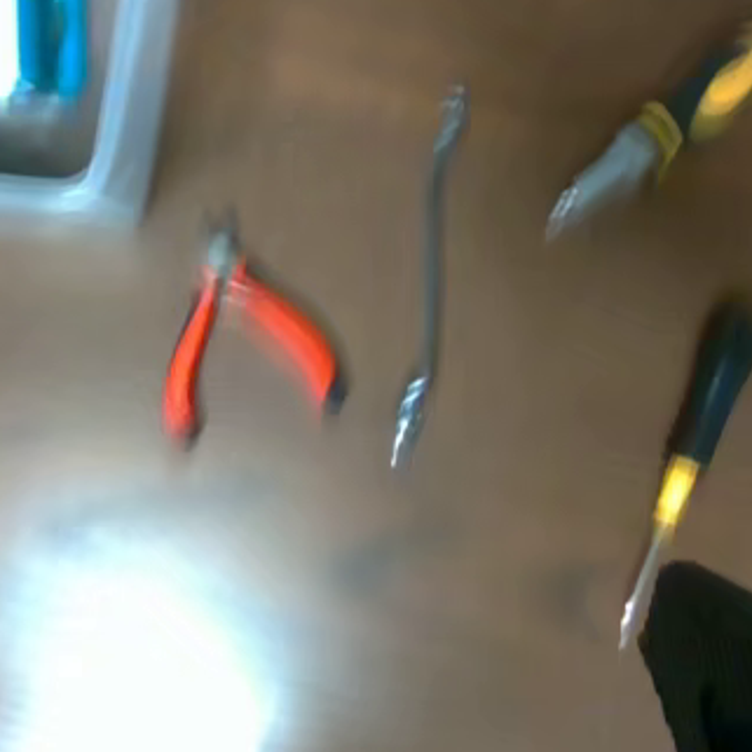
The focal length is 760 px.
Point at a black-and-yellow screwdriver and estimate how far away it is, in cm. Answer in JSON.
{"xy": [734, 326], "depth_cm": 33.1}
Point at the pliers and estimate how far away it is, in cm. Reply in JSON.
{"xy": [228, 282], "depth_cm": 36.4}
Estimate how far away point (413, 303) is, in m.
0.36
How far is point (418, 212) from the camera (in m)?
0.36
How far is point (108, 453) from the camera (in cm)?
36.9
